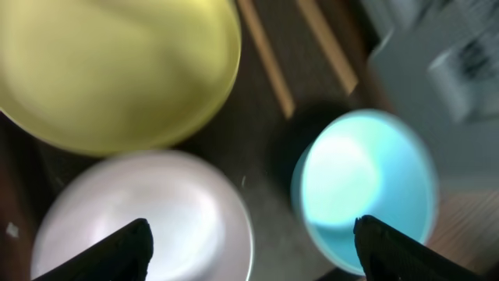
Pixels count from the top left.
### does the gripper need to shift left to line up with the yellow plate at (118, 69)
yes

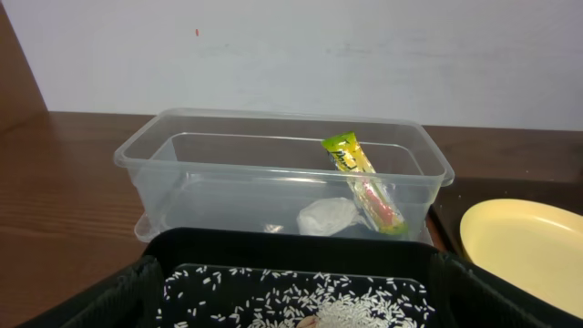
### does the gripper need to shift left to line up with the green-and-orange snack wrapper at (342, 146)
no

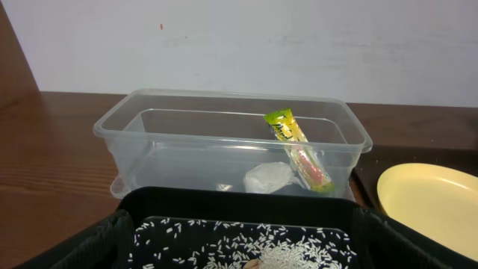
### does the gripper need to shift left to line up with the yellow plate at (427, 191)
no

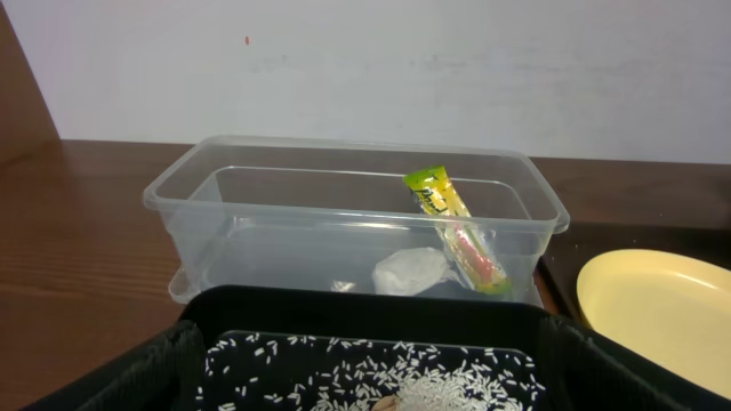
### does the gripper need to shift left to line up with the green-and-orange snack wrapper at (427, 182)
no

